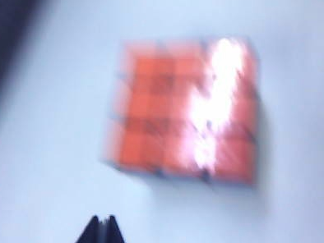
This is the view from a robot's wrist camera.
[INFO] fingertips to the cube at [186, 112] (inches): 3
